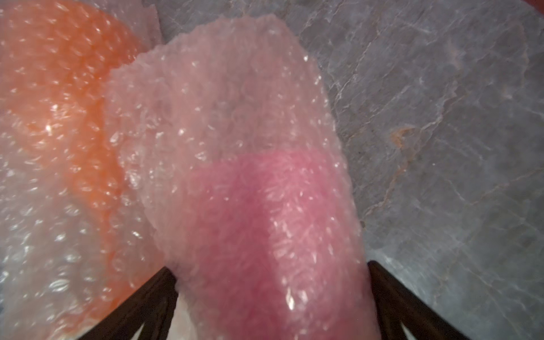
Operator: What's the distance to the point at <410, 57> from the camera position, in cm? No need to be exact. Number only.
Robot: 16
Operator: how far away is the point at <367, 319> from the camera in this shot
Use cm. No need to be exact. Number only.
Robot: 8
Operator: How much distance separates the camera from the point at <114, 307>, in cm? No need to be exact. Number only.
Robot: 10
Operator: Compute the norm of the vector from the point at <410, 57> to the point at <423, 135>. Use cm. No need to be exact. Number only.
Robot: 6
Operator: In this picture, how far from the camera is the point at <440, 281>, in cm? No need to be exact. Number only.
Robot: 13
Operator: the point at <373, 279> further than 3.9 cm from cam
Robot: Yes.
